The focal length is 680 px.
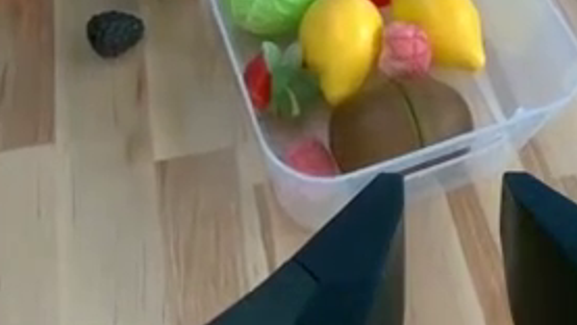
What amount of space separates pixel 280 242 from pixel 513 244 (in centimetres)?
22.9

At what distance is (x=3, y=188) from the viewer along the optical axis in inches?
13.10

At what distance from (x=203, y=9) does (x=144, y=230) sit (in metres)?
0.12

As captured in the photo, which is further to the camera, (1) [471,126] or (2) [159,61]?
(2) [159,61]

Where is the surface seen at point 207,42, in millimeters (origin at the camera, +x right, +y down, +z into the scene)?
(-42, -64, 364)

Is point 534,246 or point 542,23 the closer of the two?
point 534,246

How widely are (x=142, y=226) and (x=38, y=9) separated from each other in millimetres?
138

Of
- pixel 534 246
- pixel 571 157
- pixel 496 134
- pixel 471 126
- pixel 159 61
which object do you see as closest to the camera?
pixel 534 246

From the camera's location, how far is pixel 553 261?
0.252ft

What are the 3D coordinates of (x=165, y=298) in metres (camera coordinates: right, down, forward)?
(-0.051, 0.057, 0.310)

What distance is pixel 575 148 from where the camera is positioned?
0.33 metres

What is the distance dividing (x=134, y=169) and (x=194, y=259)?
53 mm

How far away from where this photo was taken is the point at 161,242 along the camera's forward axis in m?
0.32

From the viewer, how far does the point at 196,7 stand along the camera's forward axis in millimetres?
374

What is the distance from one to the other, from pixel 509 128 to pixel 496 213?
6.3cm

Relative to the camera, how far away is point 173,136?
0.34 m

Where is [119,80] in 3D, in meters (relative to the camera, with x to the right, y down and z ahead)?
(-0.083, -0.042, 0.356)

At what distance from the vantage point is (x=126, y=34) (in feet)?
1.15

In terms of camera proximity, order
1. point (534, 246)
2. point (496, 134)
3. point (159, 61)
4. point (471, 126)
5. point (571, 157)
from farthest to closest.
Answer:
point (159, 61) → point (571, 157) → point (471, 126) → point (496, 134) → point (534, 246)

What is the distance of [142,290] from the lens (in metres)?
0.31

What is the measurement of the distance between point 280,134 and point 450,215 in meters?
0.09

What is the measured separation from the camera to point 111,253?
1.048 feet
